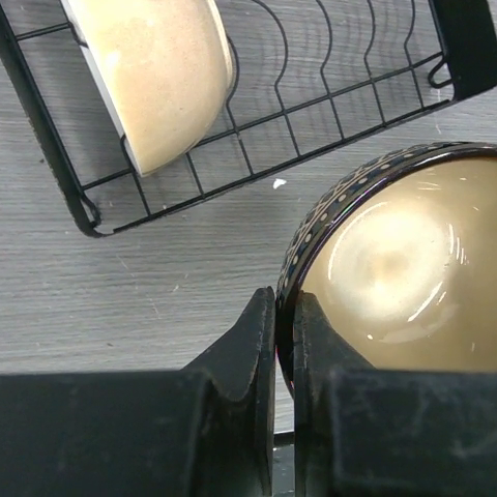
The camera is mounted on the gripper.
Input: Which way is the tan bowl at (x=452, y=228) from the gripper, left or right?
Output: Right
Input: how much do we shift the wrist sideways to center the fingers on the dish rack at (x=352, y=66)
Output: 1.9 in right
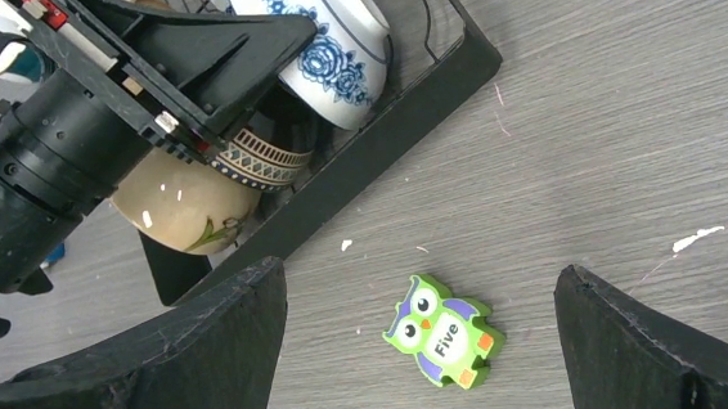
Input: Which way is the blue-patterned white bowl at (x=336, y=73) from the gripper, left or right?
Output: Left
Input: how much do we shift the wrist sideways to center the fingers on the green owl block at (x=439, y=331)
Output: 0.3 in right
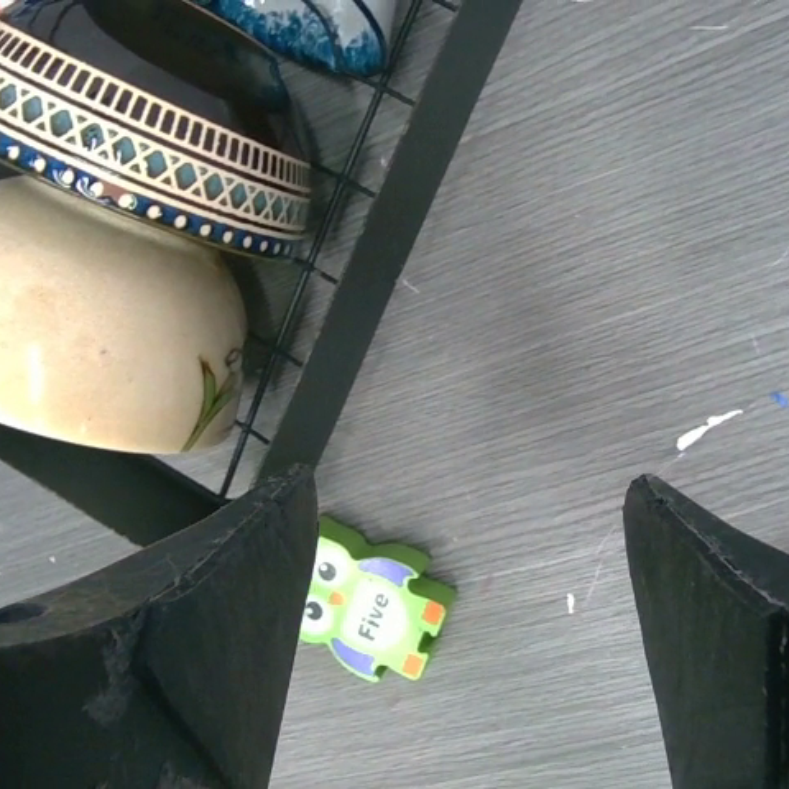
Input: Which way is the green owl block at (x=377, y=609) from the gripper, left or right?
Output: Left
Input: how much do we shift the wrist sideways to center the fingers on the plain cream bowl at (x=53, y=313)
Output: 4.6 in left
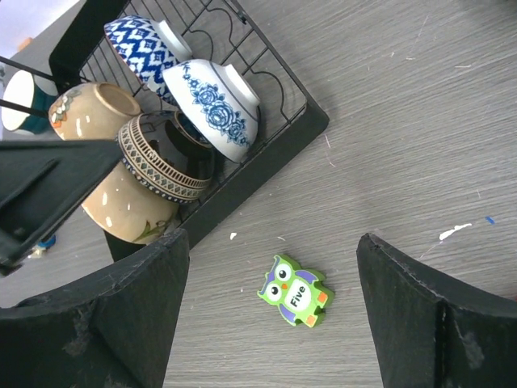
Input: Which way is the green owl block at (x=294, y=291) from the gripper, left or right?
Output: Right
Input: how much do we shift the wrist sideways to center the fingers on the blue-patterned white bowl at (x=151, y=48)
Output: 5.3 in left
